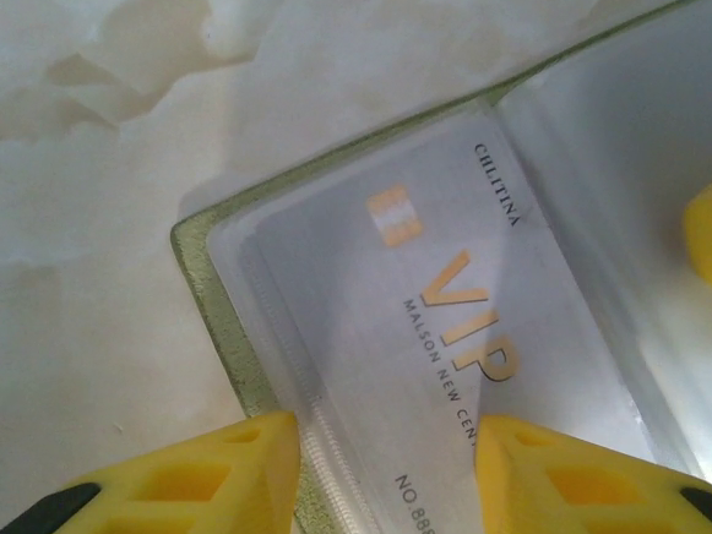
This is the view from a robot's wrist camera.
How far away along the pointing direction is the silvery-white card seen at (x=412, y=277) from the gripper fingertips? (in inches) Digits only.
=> 0.8
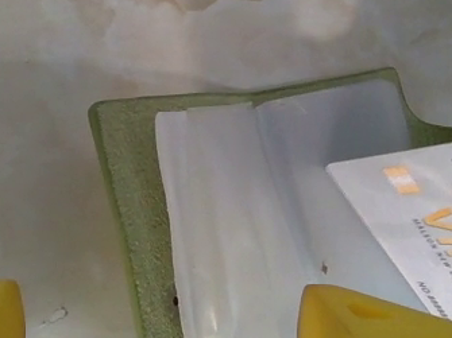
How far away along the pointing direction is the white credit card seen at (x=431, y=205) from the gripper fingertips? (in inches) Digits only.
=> 2.8
